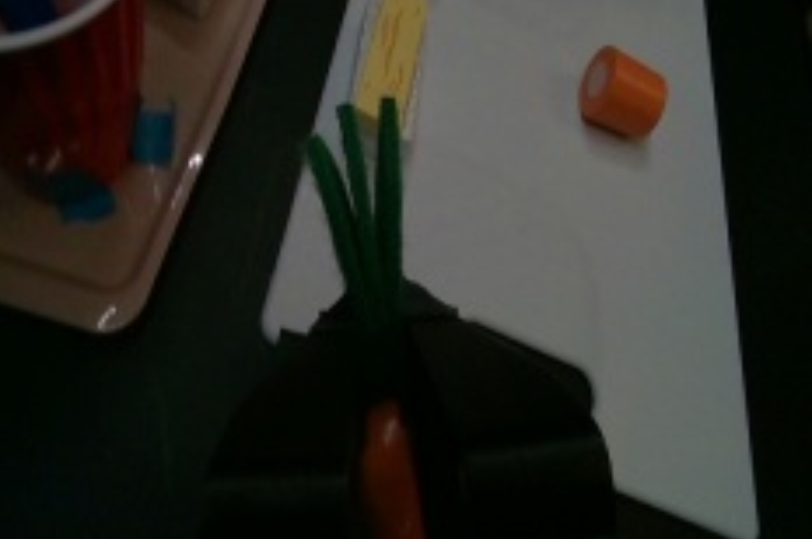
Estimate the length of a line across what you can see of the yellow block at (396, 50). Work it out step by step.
Real size ~ 2.7 cm
Edge pixels: (367, 45), (419, 55)
Size in the image = sqrt((419 - 367)**2 + (55 - 45)**2) = 53 px
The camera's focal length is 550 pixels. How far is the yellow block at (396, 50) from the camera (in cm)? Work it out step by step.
Depth = focal length * real size / size in the image = 550 * 2.7 / 53 = 28.0 cm
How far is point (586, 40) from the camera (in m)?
0.38
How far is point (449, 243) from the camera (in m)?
0.30
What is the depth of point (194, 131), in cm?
27.7
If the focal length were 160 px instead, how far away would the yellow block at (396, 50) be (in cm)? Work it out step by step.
Depth = focal length * real size / size in the image = 160 * 2.7 / 53 = 8.2 cm
